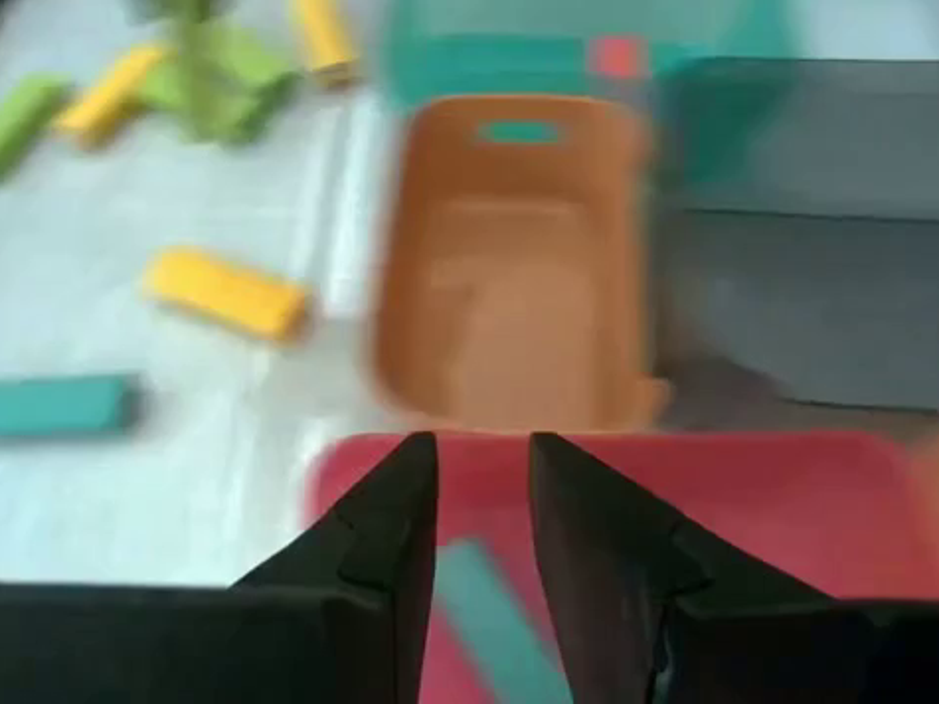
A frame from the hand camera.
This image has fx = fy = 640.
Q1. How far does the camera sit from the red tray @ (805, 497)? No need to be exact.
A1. about 23 cm

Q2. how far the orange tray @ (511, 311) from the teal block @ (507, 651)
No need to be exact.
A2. about 14 cm

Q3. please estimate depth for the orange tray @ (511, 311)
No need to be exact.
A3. about 30 cm

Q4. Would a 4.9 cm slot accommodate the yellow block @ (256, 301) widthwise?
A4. yes

